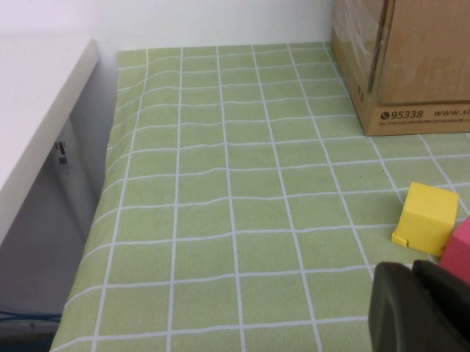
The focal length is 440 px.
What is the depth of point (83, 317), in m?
0.316
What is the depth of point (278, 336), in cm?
29.6
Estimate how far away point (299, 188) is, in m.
0.406
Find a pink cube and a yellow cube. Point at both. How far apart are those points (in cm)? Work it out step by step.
Pink cube: at (456, 258), depth ≈ 31.6 cm
Yellow cube: at (427, 223), depth ≈ 32.5 cm
Difference in the image plane ≈ 2.9 cm
Depth difference = 32.5 − 31.6 = 0.9 cm
Distance = √(difference in the image plane² + depth difference²) = √(2.9² + 0.9²) = 3.0 cm
